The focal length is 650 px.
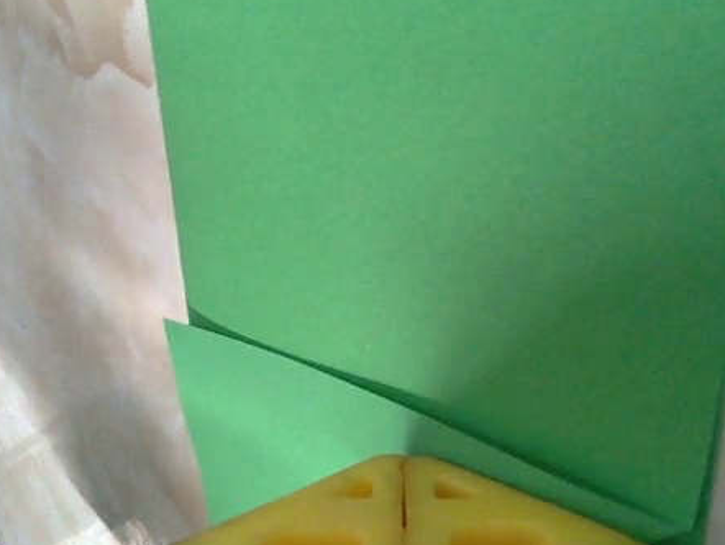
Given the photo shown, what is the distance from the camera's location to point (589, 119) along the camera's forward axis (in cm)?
6.3

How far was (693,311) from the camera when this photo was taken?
0.061m

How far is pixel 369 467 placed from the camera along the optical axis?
86 millimetres

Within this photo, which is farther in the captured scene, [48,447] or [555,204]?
[48,447]

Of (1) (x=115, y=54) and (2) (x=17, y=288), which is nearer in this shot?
(1) (x=115, y=54)

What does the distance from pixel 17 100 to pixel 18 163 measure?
0.019 meters

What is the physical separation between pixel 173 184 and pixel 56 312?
0.297ft

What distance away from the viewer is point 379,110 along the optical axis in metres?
0.082

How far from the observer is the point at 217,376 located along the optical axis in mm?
130

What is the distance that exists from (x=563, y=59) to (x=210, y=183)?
2.79 inches

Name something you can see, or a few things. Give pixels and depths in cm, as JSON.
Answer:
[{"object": "tan blotch", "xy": [95, 2], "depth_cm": 12.9}]

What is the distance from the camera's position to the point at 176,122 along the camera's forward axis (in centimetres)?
11.9

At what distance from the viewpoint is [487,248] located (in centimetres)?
7.6

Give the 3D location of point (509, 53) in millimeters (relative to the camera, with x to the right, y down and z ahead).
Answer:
(16, -23, 67)

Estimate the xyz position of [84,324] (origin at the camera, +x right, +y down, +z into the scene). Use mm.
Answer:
(-75, 14, 180)

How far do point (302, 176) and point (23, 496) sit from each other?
0.855 feet

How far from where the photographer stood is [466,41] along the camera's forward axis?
0.231ft

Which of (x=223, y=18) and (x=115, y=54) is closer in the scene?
(x=223, y=18)
